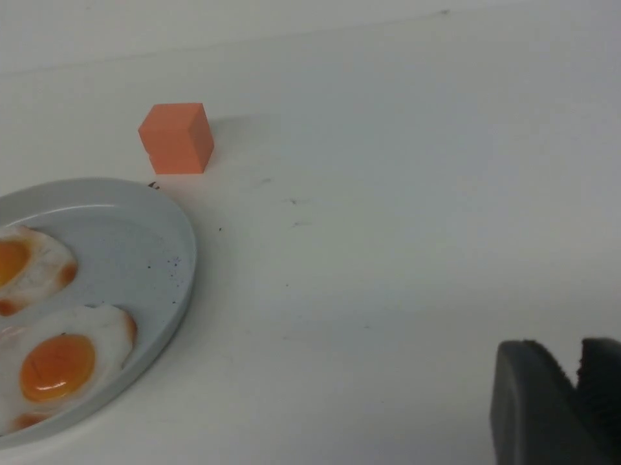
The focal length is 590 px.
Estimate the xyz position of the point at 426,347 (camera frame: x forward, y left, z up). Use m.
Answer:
(0.278, -0.056, -0.055)

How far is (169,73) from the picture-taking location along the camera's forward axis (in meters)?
0.54

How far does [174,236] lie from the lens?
357 mm

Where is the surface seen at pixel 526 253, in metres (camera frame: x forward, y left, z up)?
(0.314, -0.116, -0.011)

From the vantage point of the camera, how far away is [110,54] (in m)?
0.57

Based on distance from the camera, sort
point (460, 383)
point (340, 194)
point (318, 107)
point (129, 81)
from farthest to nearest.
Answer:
1. point (129, 81)
2. point (318, 107)
3. point (340, 194)
4. point (460, 383)

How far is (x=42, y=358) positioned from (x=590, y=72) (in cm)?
41.3

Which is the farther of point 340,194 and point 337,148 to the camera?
point 337,148

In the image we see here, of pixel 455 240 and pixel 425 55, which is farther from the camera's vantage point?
pixel 425 55

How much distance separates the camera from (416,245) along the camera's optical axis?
0.33 m

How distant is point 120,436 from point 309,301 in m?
0.11

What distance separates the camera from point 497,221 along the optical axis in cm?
33.6

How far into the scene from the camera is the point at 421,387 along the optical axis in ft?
0.86

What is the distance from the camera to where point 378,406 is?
0.26 meters

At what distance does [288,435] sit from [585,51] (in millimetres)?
381

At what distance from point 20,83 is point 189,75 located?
0.17 metres

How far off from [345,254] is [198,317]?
0.09m

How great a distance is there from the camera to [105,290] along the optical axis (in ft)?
1.10

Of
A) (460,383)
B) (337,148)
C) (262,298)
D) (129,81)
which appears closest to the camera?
(460,383)

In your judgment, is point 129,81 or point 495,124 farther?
point 129,81

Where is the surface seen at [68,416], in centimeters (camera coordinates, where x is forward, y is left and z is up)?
(26.4, 10.8, -8.2)

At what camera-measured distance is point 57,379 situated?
0.28 metres

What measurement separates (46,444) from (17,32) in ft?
1.40
